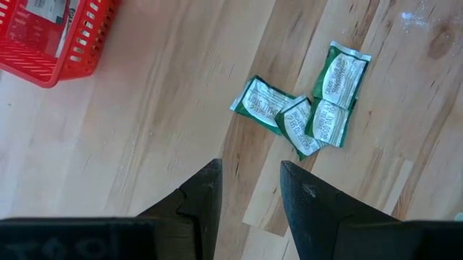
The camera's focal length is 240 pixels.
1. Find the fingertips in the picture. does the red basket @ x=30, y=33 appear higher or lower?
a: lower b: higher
b
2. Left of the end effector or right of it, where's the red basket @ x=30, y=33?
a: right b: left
b
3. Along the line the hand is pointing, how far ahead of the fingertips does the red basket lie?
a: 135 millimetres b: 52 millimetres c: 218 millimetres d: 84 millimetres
a
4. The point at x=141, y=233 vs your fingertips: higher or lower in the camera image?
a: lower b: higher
a
